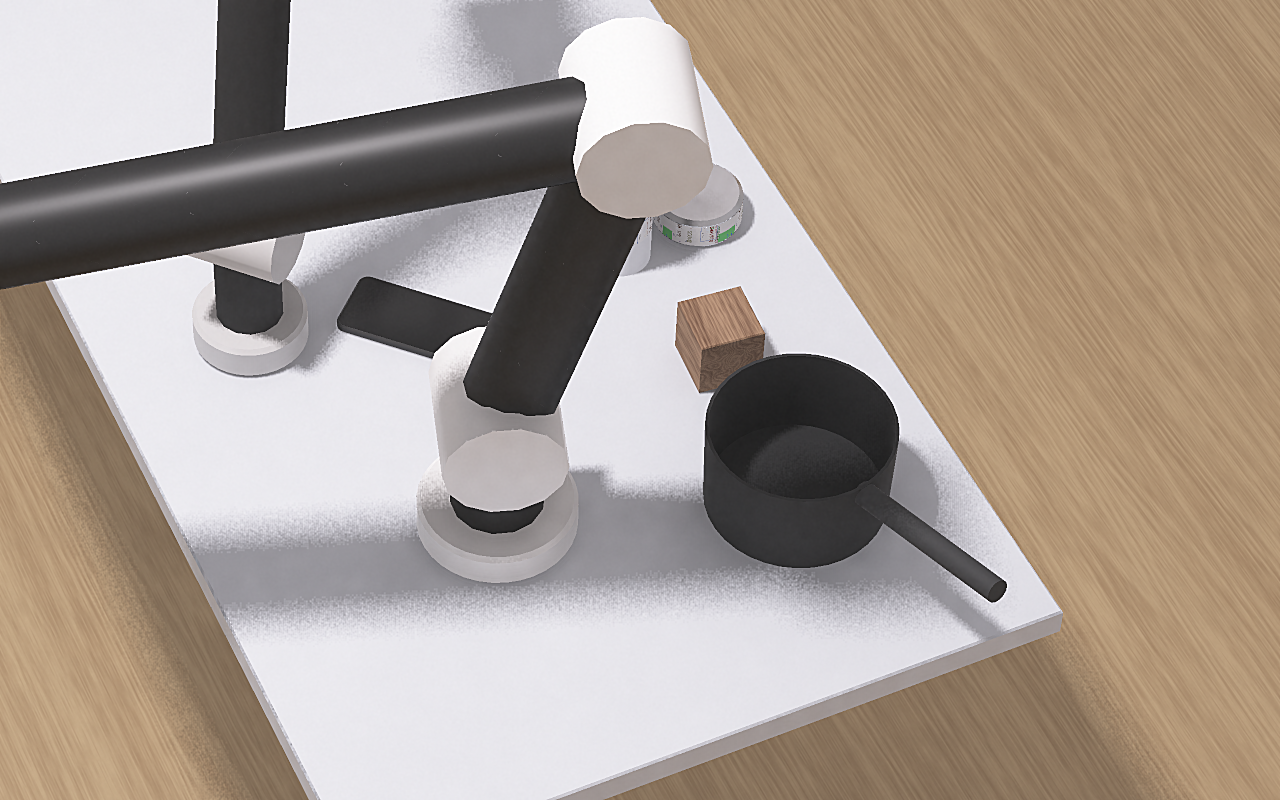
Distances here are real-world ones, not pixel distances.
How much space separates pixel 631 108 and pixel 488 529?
1.708 ft

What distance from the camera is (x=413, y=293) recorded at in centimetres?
378.8

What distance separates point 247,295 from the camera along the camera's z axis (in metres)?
3.673

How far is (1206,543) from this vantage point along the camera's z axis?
4506 millimetres

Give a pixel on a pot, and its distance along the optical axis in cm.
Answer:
(812, 468), 367.3 cm

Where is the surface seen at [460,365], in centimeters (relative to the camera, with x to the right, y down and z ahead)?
(-15.3, -2.9, 349.8)

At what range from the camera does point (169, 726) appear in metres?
4.298

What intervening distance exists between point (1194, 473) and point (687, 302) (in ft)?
3.409

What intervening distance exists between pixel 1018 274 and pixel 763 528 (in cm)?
126.0

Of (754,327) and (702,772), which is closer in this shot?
(754,327)

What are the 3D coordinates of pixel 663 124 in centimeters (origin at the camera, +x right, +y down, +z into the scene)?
(1.8, -21.3, 318.7)

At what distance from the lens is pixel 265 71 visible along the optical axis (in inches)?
138.09

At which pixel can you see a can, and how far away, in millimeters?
(706, 213), 3830 millimeters

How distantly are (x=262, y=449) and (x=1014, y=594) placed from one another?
680mm

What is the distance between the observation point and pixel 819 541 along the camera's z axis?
3.576 m

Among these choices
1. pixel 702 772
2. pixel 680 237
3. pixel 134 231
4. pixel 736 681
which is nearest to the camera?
pixel 134 231

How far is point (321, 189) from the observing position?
3227 mm

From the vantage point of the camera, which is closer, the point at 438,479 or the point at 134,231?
the point at 134,231

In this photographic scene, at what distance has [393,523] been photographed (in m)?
3.621
